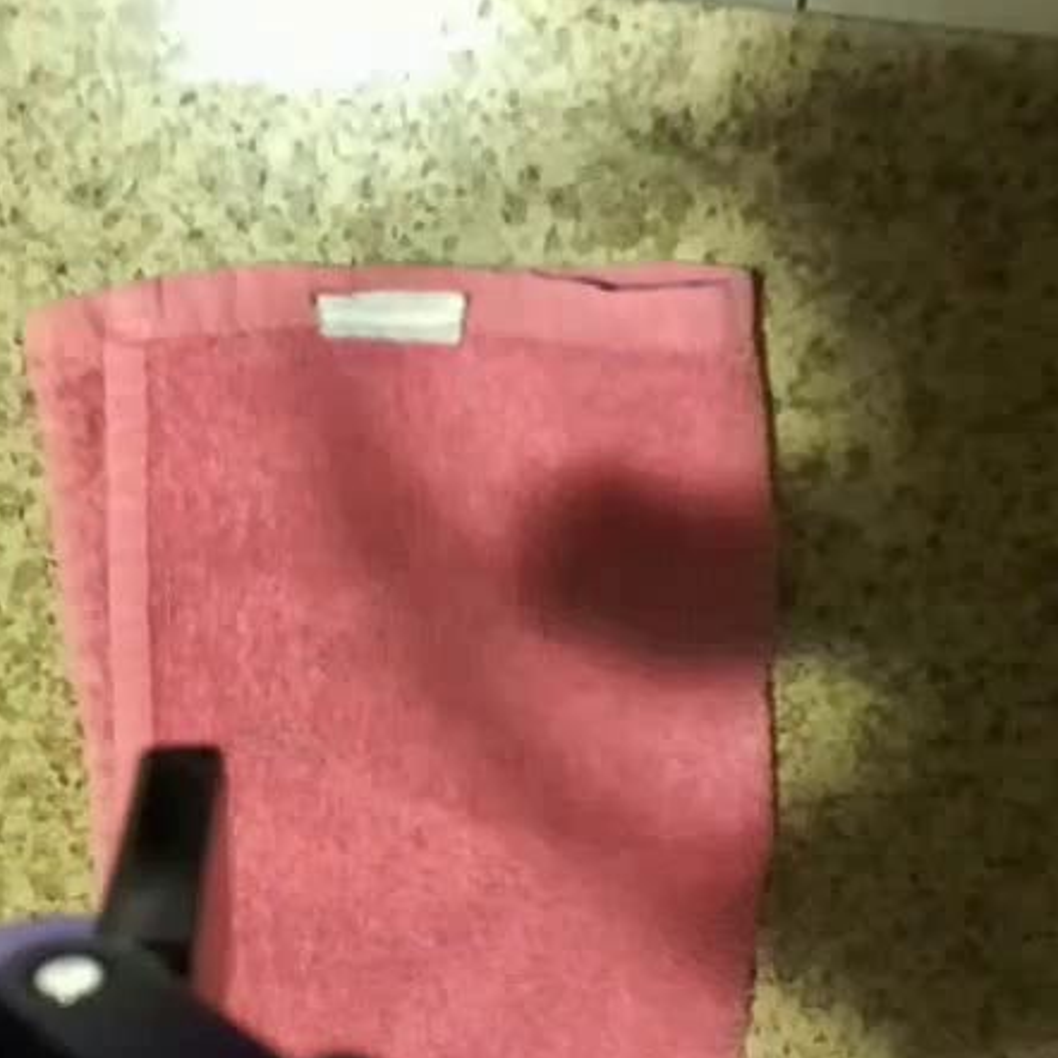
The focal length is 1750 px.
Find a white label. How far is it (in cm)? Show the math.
Pixel: (391, 314)
Endpoints: (317, 318), (463, 318)
Apparent span = 463 - 317 = 146 px
Actual span ~ 2.9 cm
Depth = focal length * actual span / apparent span = 1750 * 2.9 / 146 = 34.8 cm
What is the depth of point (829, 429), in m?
0.35
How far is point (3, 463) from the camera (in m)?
0.38
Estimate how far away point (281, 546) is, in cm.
37.2
